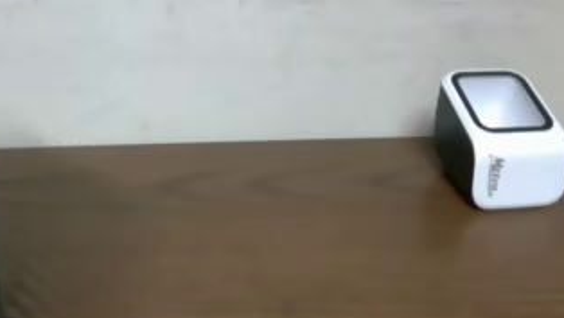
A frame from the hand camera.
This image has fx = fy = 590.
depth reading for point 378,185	0.54 m.
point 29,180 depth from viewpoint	0.53 m.
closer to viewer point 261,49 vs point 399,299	Point 399,299.
